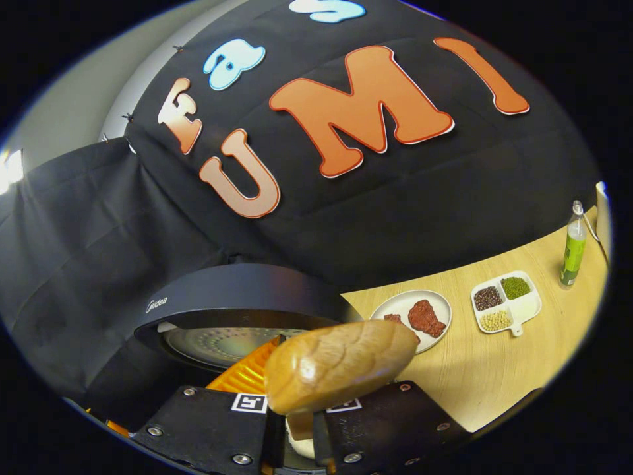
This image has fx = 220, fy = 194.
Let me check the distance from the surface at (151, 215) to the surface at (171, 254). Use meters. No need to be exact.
0.22 m
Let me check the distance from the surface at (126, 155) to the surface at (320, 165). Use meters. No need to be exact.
0.88 m
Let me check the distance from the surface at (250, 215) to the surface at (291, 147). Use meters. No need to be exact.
0.29 m
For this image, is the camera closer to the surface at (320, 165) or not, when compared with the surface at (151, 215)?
yes
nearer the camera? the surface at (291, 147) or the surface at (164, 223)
the surface at (291, 147)
